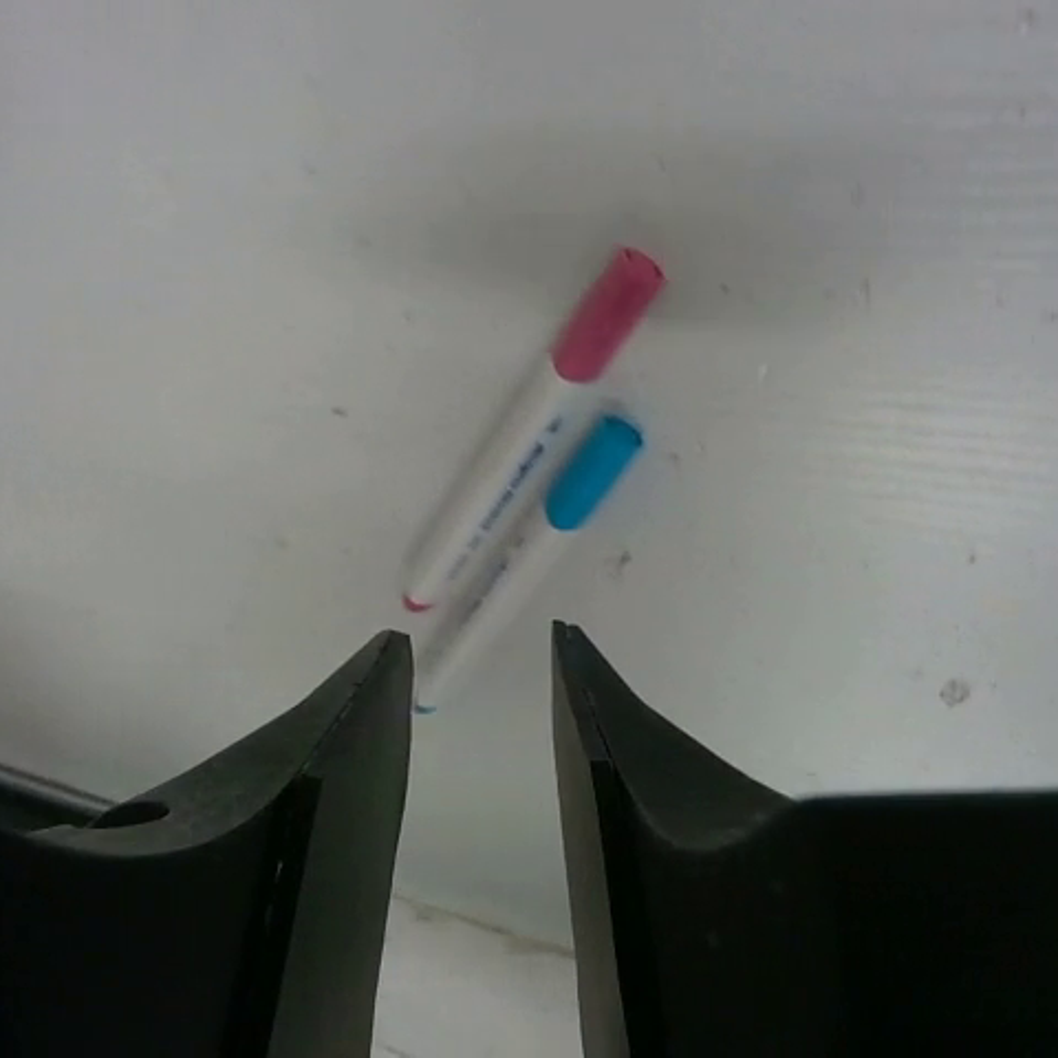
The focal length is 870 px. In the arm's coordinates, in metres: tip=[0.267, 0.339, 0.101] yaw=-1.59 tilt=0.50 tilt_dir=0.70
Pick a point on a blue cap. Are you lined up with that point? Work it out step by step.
Blue cap: pixel (594, 474)
Going straight down, the gripper lands at: (598, 464)
Error right in the picture: about -0.001 m
Error up in the picture: about -0.003 m
Picture right, in the arm's axes = (cos(yaw), sin(yaw)) = (cos(-1.59), sin(-1.59)) = (-0.019, -1.000)
Picture up, in the arm's axes = (-sin(yaw), cos(yaw)) = (1.000, -0.019)
Move = error right * picture right + error up * picture up = -0.001 * (-0.019, -1.000) + (-0.003) * (1.000, -0.019) = (-0.003, 0.001) m
Goal = tip + move = (0.267, 0.339) + (-0.003, 0.001) = (0.264, 0.340) m
Distance to move = sqrt((-0.003)^2 + 0.001^2) = 0.003 m
Lined up (within 0.02 m)? 0.003 < 0.02, so yes
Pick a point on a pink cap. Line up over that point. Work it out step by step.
Pink cap: pixel (611, 314)
Going straight down, the gripper lands at: (598, 464)
Error right in the picture: about 0.002 m
Error up in the picture: about 0.038 m
Picture right, in the arm's axes = (cos(yaw), sin(yaw)) = (cos(-1.59), sin(-1.59)) = (-0.019, -1.000)
Picture up, in the arm's axes = (-sin(yaw), cos(yaw)) = (1.000, -0.019)
Move = error right * picture right + error up * picture up = 0.002 * (-0.019, -1.000) + 0.038 * (1.000, -0.019) = (0.038, -0.003) m
Goal = tip + move = (0.267, 0.339) + (0.038, -0.003) = (0.305, 0.336) m
Distance to move = sqrt(0.038^2 + (-0.003)^2) = 0.038 m
Lined up to begin with (within 0.02 m)? 0.038 >= 0.02, so no
